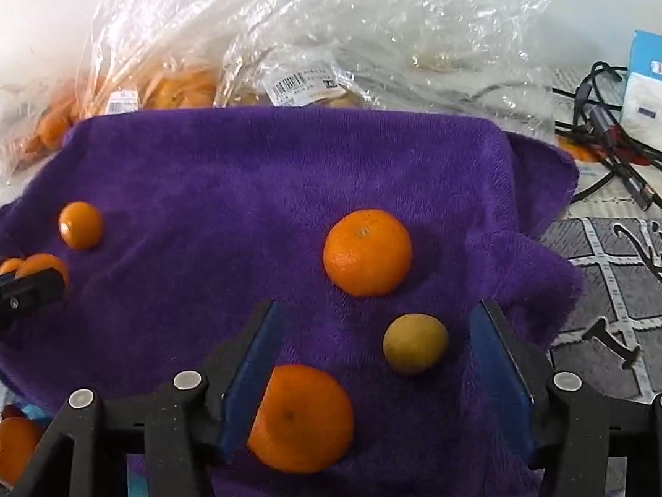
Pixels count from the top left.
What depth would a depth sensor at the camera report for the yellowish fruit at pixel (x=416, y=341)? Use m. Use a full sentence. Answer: The yellowish fruit at pixel (x=416, y=341) sits 0.136 m from the camera.
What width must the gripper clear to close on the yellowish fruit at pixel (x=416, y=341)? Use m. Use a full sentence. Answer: Measured across, the yellowish fruit at pixel (x=416, y=341) comes to 0.025 m.
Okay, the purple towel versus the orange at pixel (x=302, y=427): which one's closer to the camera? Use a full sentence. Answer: For the purple towel versus the orange at pixel (x=302, y=427), closer to the camera is the orange.
